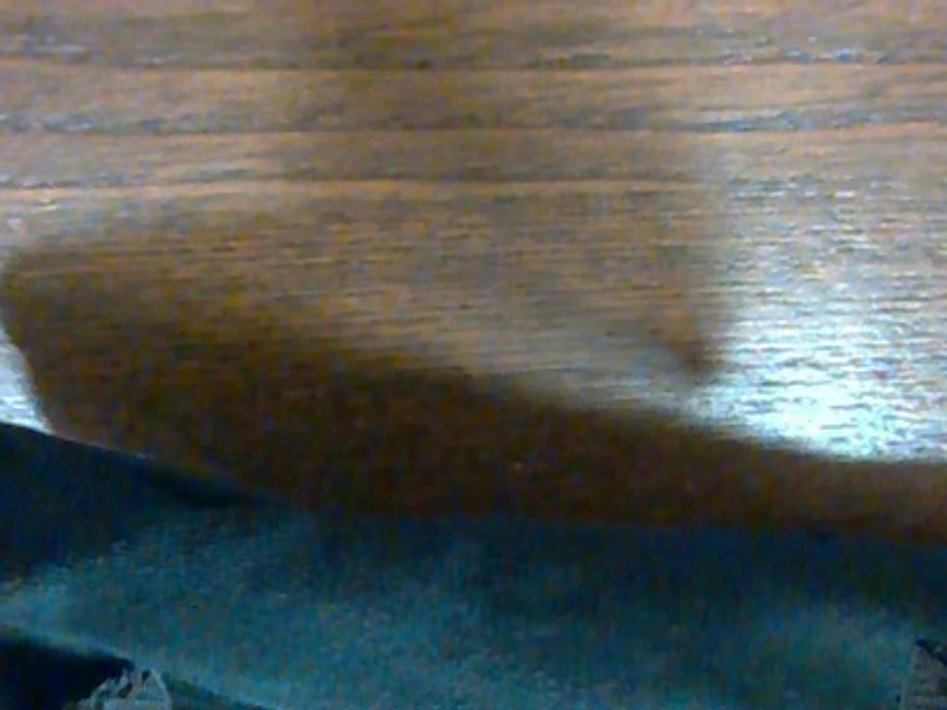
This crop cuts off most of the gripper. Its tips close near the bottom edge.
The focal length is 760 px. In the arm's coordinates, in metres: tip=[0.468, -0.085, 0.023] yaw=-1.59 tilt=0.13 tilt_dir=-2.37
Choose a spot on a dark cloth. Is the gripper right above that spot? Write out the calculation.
Dark cloth: pixel (442, 674)
Going straight down, the gripper lands at: (520, 549)
Gap right in the picture ≈ -0.014 m
Gap up in the picture ≈ -0.017 m
Picture right, in the arm's axes = (cos(yaw), sin(yaw)) = (cos(-1.59), sin(-1.59)) = (-0.019, -1.000)
Picture up, in the arm's axes = (-sin(yaw), cos(yaw)) = (1.000, -0.019)
Move = gap right × picture right + gap up × picture up = -0.014 × (-0.019, -1.000) + (-0.017) × (1.000, -0.019) = (-0.017, 0.014) m
Goal = tip + move = (0.468, -0.085) + (-0.017, 0.014) = (0.451, -0.071) m
Length of the move = √((-0.017)² + 0.014²) = 0.022 m
Lined up (within 0.02 m)? 0.022 ≥ 0.02, so no
